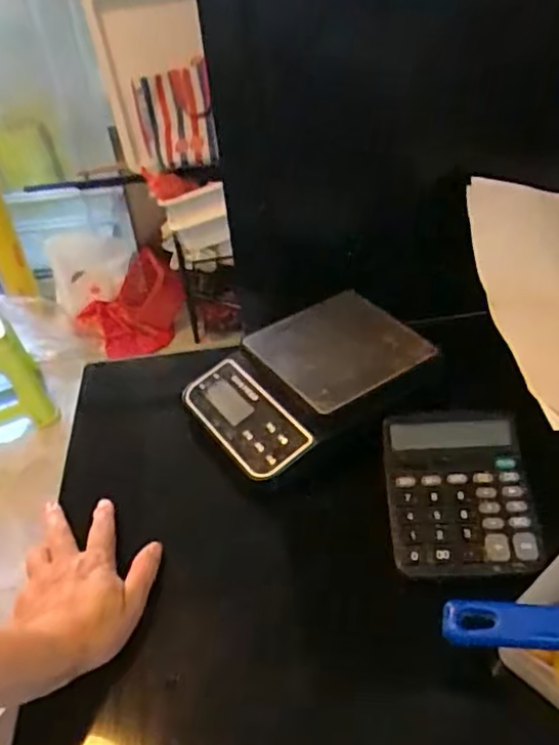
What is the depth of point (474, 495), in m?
0.526
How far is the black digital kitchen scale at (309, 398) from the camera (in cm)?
63.4
